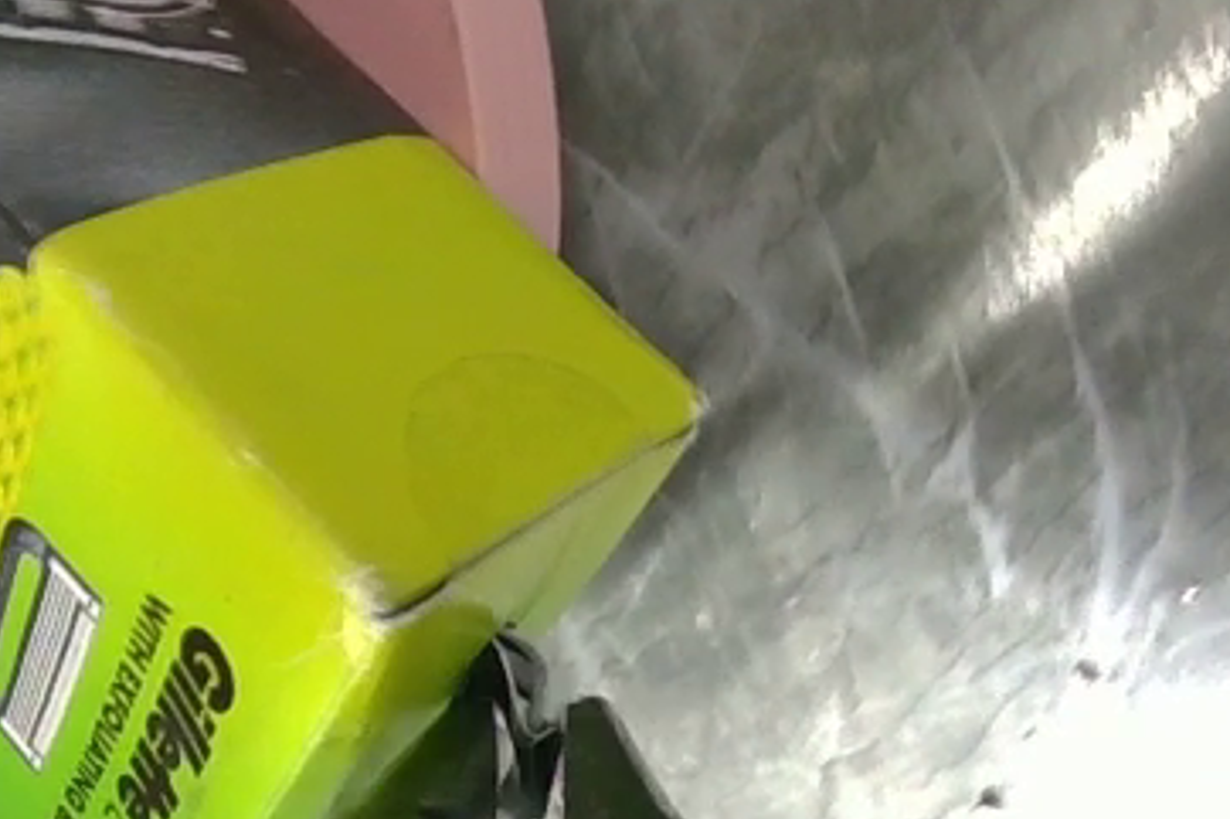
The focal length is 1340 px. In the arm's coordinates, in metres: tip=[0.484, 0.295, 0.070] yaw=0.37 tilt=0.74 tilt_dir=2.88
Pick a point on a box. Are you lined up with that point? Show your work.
Box: at (127, 419)
Where the gripper would land if it went straight down: (752, 568)
Offset right in the image ≈ -0.014 m
Offset up in the image ≈ 0.045 m
Image right, in the arm's axes = (cos(yaw), sin(yaw)) = (cos(0.37), sin(0.37)) = (0.932, 0.362)
Image up, in the arm's axes = (-sin(yaw), cos(yaw)) = (-0.362, 0.932)
Move = offset right × image right + offset up × image up = -0.014 × (0.932, 0.362) + 0.045 × (-0.362, 0.932) = (-0.029, 0.037) m
New position = tip + move = (0.484, 0.295) + (-0.029, 0.037) = (0.455, 0.332) m
Distance to move = √((-0.029)² + 0.037²) = 0.047 m
Lined up (within 0.02 m)? 0.047 ≥ 0.02, so no
